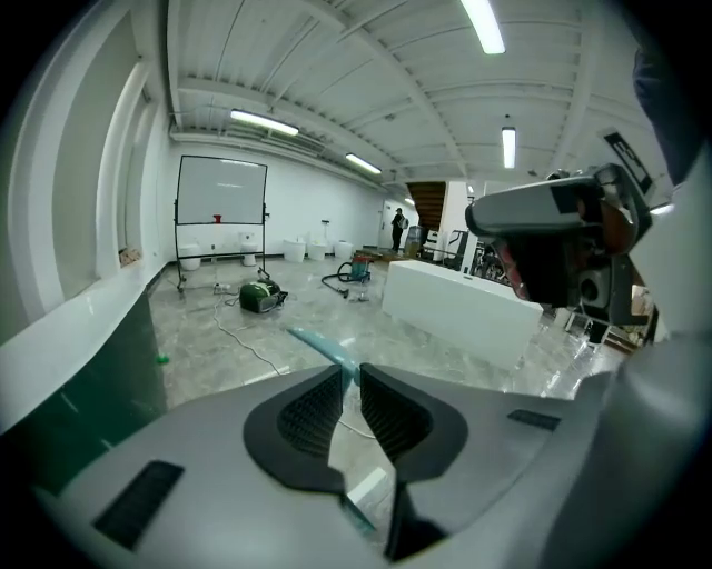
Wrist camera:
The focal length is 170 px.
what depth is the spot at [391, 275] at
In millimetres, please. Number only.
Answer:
1870
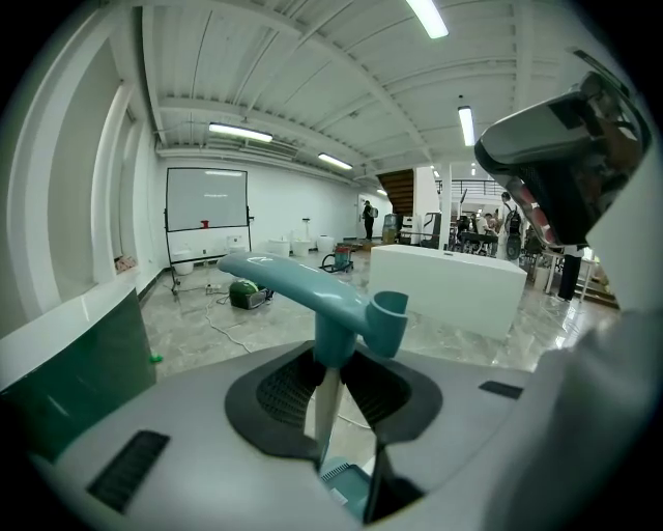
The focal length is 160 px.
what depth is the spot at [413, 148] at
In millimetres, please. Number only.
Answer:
3015
